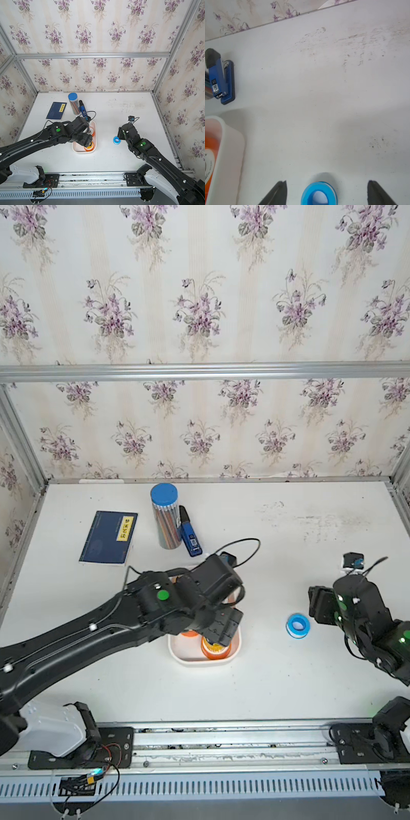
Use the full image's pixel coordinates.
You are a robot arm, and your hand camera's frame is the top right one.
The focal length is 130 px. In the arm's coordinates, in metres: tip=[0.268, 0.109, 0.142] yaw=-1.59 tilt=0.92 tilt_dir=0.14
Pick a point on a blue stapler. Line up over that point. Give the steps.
Blue stapler: pixel (220, 79)
Going straight down, the gripper lands at: (341, 183)
Gap right in the picture ≈ -0.295 m
Gap up in the picture ≈ 0.220 m
Picture right, in the arm's axes = (cos(yaw), sin(yaw)) = (cos(-1.59), sin(-1.59)) = (-0.019, -1.000)
Picture up, in the arm's axes = (-sin(yaw), cos(yaw)) = (1.000, -0.019)
Move = gap right * picture right + gap up * picture up = -0.295 * (-0.019, -1.000) + 0.220 * (1.000, -0.019) = (0.226, 0.291) m
Target = tip + move = (0.268, 0.109) + (0.226, 0.291) = (0.494, 0.400) m
Distance to move = sqrt(0.226^2 + 0.291^2) = 0.368 m
Lined up already (within 0.02 m)? 0.368 >= 0.02, so no
